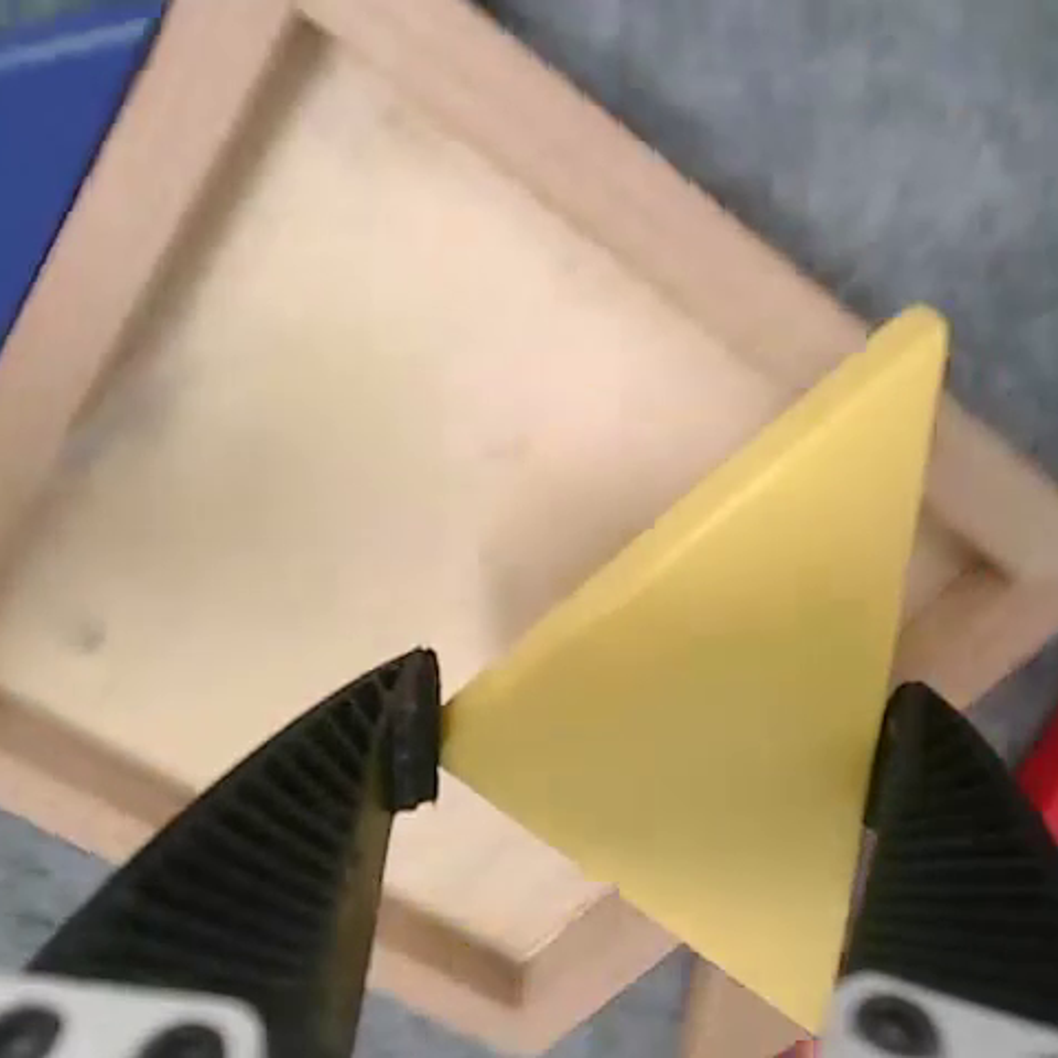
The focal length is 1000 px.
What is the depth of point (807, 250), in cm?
12.3
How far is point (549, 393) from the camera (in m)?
0.135
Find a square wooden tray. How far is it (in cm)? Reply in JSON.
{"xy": [49, 375], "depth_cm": 13.1}
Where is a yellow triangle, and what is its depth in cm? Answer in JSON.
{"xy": [715, 704], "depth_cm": 11.3}
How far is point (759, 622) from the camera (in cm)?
10.9
